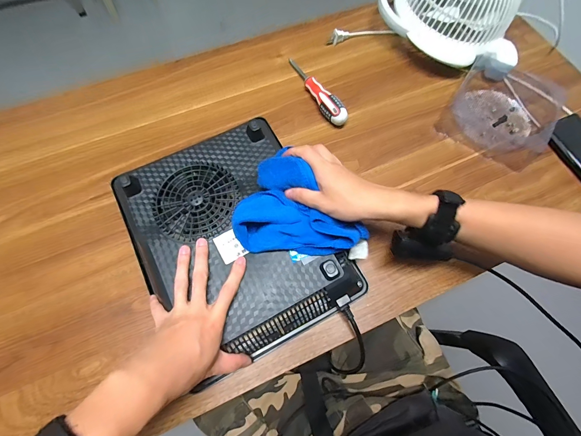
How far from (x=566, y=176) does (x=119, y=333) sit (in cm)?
75.4

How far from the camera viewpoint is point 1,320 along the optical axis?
385 millimetres

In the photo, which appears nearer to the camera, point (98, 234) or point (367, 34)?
point (98, 234)

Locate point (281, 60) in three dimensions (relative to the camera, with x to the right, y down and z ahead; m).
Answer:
(-0.018, -0.324, 0.586)

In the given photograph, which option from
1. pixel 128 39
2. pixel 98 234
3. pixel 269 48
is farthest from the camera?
pixel 128 39

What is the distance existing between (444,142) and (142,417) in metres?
0.578

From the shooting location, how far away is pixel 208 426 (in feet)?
1.644

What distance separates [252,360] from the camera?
14.42 inches

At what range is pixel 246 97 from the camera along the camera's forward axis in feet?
1.788

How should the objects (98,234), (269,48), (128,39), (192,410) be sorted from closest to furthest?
(192,410) < (98,234) < (269,48) < (128,39)

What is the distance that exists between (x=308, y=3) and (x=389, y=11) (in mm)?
1904

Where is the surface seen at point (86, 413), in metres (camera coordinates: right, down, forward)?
(-0.158, 0.152, 0.221)

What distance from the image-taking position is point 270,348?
380 millimetres

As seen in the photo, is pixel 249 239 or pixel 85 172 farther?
pixel 85 172

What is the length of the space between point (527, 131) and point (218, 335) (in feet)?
2.066

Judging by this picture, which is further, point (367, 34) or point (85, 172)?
point (367, 34)

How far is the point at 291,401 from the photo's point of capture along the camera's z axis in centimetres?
53.0

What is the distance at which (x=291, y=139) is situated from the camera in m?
0.513

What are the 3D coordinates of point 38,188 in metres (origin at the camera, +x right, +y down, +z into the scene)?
(-0.411, -0.048, 0.465)

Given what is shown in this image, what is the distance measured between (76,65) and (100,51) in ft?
1.020

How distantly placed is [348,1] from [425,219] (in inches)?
89.63

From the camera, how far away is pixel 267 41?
0.610m

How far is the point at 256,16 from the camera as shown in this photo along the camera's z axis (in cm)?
206.4
